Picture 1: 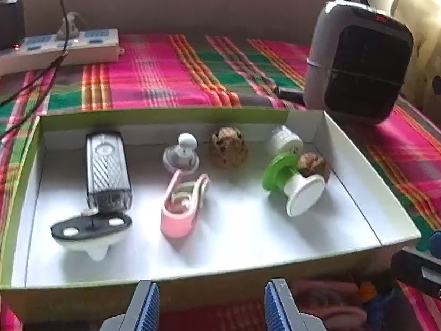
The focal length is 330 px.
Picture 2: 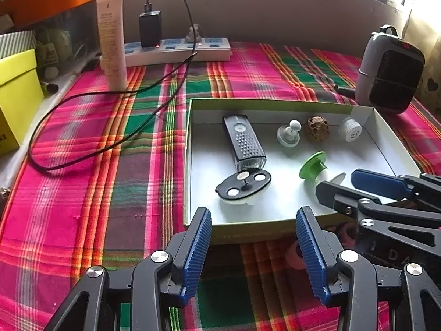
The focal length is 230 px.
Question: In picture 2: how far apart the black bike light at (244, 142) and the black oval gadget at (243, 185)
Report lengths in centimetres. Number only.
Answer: 4.7

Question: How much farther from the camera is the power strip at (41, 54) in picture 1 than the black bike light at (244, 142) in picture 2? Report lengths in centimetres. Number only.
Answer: 12.7

